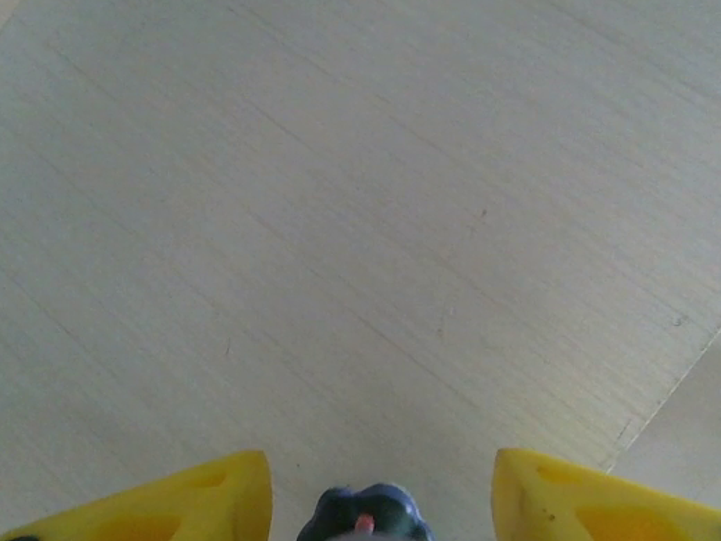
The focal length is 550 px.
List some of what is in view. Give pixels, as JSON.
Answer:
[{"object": "dark figurine", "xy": [365, 518]}]

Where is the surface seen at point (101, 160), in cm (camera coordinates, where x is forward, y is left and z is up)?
(14.7, 6.9, 3.0)

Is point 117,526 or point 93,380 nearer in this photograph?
point 117,526

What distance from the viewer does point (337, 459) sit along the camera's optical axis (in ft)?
0.408

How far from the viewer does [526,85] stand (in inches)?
4.81

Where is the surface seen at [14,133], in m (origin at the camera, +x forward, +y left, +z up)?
(0.156, 0.098, 0.039)

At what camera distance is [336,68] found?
0.134m

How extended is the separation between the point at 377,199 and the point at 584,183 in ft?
0.151

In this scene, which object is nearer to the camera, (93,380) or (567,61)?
(567,61)

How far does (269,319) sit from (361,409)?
30 mm

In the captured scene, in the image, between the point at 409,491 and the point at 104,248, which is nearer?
the point at 409,491

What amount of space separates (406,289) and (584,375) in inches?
1.66

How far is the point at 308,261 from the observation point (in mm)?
131

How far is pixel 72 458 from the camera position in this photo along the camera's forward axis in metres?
0.140

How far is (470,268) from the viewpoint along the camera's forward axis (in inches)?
4.78

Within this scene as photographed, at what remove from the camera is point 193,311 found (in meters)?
0.136

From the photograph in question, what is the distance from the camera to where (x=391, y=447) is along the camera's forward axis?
122 millimetres
